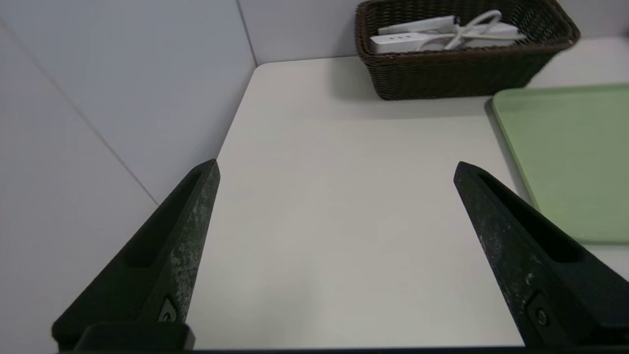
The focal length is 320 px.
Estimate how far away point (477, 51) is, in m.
0.416
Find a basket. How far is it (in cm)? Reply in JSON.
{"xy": [466, 72], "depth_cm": 45.6}
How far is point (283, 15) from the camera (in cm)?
60.0
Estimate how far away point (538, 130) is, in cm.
43.6
